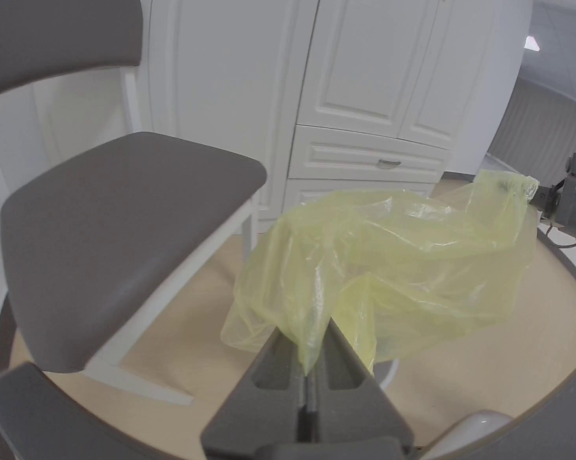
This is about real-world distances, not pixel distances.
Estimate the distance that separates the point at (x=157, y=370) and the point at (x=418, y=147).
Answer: 1135 mm
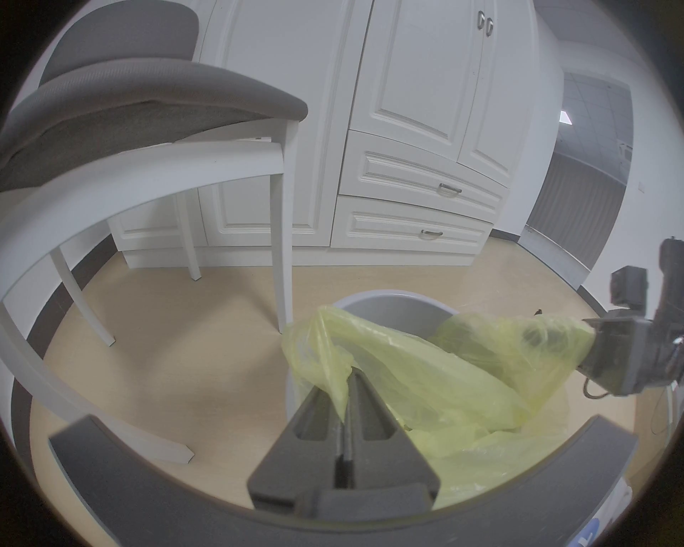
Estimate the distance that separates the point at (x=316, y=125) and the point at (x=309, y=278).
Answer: 449 mm
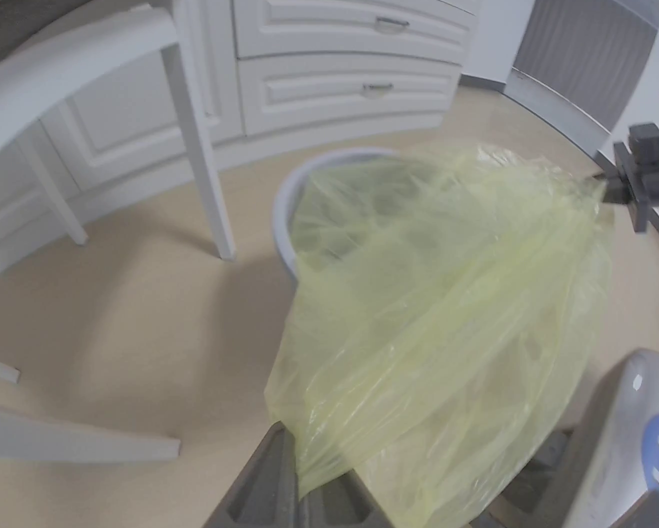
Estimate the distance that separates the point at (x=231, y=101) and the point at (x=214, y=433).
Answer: 628 mm
